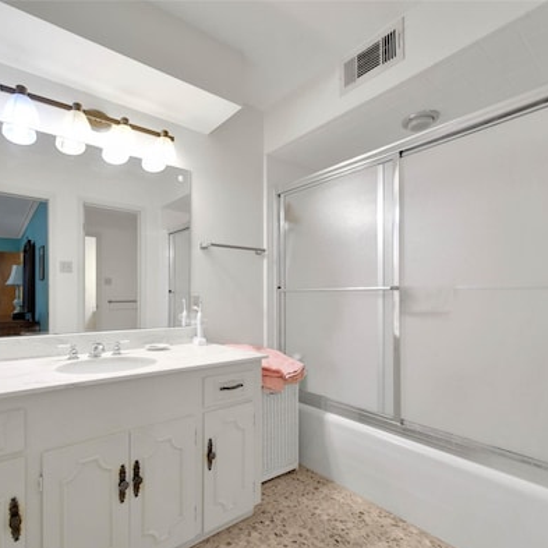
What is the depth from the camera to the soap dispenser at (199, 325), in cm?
194.7
